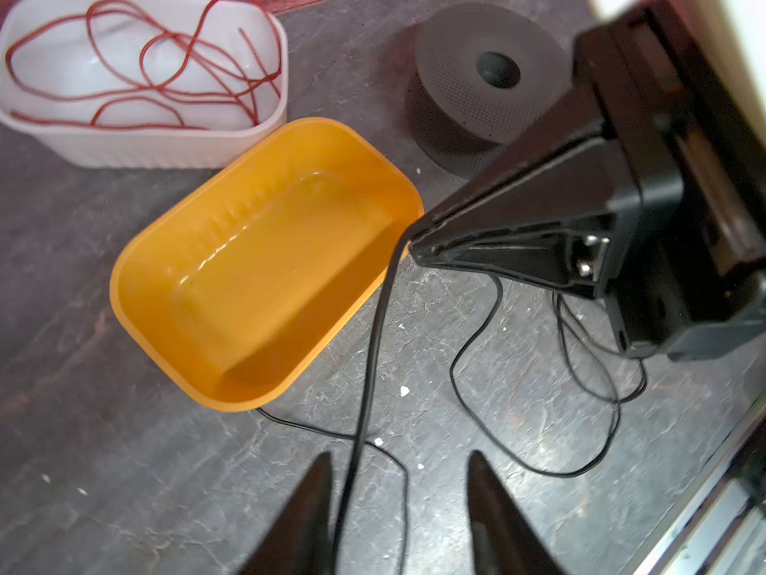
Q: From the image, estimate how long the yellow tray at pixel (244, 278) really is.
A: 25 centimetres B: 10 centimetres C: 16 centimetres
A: A
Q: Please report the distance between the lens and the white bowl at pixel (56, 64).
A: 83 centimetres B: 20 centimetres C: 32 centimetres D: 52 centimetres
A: C
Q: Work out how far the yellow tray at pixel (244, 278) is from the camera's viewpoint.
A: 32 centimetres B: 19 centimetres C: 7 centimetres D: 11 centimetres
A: A
